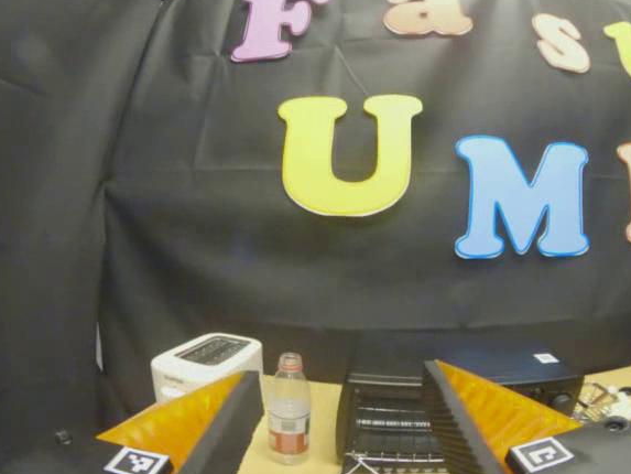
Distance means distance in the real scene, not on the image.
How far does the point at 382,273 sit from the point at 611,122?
2.785 ft

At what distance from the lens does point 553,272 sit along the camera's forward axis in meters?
0.716

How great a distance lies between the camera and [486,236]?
755 mm

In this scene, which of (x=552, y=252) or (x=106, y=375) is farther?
(x=106, y=375)

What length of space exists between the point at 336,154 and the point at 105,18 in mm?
925

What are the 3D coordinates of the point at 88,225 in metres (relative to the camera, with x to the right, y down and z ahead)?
(-0.588, -0.024, 0.777)

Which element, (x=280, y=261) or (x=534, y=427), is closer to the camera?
(x=534, y=427)

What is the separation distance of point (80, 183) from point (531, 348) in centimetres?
107.0

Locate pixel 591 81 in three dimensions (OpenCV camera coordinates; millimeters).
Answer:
(839, -522, 717)

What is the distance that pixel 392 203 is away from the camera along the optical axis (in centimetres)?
79.0

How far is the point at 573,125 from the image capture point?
728 mm

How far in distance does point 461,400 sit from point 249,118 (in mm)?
901

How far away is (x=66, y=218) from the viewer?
705 millimetres

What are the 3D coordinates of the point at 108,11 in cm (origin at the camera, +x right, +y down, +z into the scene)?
(-69.7, -81.7, 77.1)

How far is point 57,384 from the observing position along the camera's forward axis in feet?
2.056

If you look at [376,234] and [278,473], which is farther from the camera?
[376,234]

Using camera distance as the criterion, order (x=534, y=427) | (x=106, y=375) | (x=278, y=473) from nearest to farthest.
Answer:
(x=534, y=427) → (x=278, y=473) → (x=106, y=375)

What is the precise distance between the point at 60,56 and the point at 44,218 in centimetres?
50.2

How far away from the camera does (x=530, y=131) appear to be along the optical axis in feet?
2.471

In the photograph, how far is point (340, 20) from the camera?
2.875 ft

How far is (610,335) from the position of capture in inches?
26.13

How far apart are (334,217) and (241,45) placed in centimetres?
68.2

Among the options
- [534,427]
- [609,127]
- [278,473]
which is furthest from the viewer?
[609,127]
